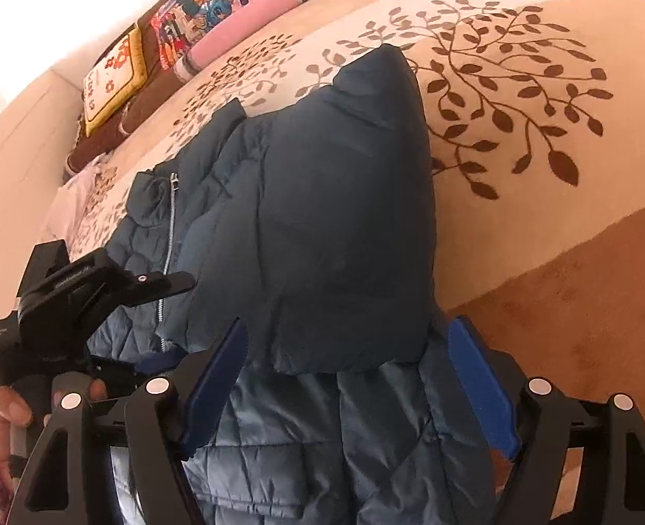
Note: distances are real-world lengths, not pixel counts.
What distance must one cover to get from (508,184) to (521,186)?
1.0 centimetres

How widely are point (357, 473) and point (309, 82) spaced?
0.469 metres

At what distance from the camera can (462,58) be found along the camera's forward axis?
28.7 cm

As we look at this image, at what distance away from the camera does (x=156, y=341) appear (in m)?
0.321

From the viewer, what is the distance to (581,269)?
0.511 feet

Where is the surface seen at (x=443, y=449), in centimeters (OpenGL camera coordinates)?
(6.4, -10.5, -14.7)

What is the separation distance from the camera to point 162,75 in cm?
82.9

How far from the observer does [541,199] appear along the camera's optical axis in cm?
18.7

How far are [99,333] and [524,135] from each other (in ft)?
1.860

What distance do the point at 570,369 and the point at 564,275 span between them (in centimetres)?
6.0

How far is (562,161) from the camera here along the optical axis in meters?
0.188

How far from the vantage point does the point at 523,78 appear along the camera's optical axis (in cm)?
23.5

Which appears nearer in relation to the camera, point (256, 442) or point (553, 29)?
point (256, 442)

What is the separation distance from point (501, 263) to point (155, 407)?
0.661ft

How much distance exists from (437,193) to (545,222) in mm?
87

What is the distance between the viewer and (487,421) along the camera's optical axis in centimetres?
7.7

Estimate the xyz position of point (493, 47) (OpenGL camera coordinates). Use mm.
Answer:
(196, 248, -273)

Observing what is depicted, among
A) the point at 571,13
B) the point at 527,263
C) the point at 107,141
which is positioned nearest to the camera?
the point at 527,263

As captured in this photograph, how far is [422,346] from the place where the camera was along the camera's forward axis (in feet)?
0.579

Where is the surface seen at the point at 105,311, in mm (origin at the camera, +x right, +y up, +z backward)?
(-143, -35, -176)

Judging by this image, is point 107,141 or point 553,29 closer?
point 553,29

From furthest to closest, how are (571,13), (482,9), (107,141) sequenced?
(107,141) → (482,9) → (571,13)

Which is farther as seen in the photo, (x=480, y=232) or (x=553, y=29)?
(x=553, y=29)
